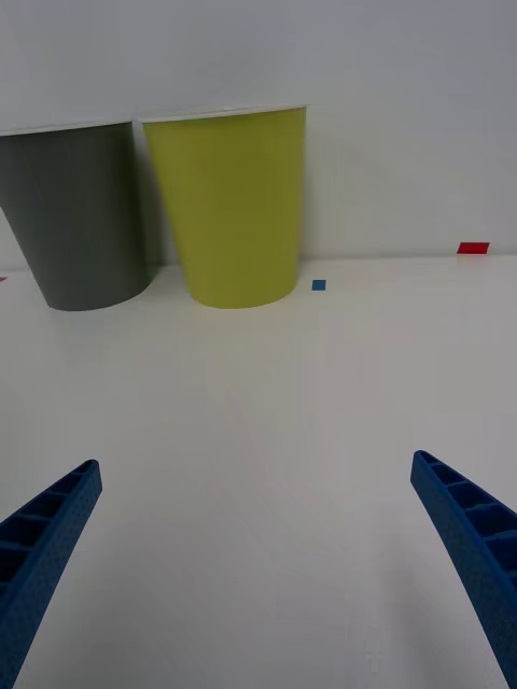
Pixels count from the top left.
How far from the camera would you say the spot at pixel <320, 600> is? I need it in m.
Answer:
Approximately 0.232 meters
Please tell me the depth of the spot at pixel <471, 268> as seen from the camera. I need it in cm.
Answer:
Approximately 62.3 centimeters
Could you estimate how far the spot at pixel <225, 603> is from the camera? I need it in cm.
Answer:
Approximately 23.5 centimeters
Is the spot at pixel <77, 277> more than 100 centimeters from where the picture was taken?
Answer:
No
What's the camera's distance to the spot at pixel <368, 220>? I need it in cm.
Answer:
Approximately 65.6 centimeters
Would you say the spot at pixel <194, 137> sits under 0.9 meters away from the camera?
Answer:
Yes
